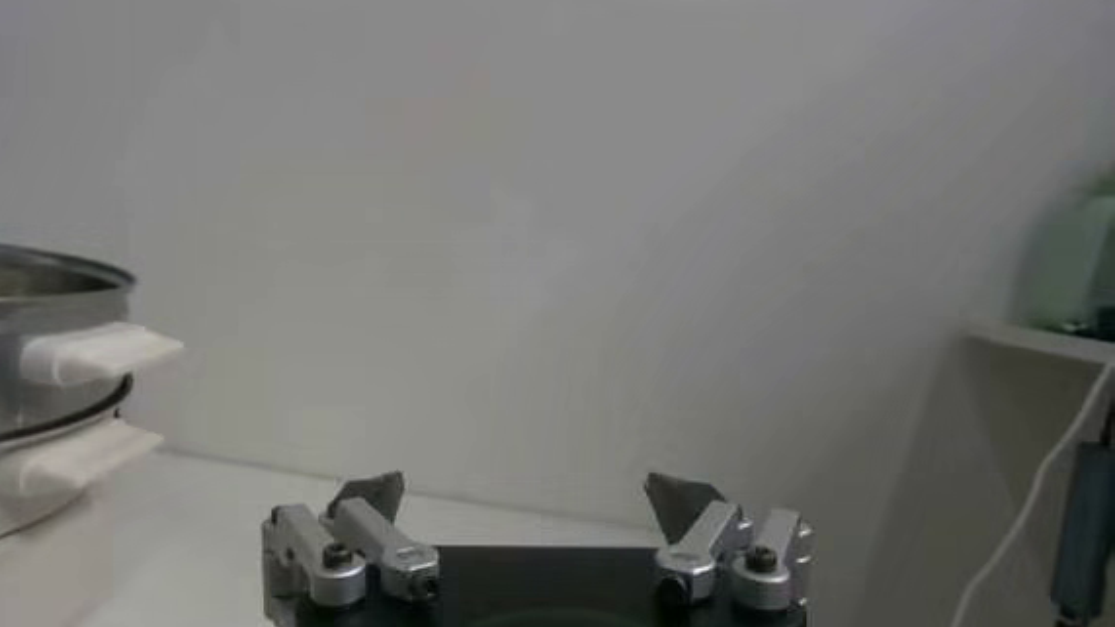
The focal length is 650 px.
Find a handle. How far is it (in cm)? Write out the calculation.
Position in the image: (102, 352)
Endpoints: (20, 367), (172, 339)
Apparent size = √((172 − 20)² + (367 − 339)²) = 155 px
Real size ≈ 8.2 cm
Depth = focal length × real size / apparent size = 650 × 8.2 / 155 = 34.4 cm
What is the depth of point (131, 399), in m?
0.696
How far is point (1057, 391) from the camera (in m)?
0.636
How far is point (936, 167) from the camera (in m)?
0.608
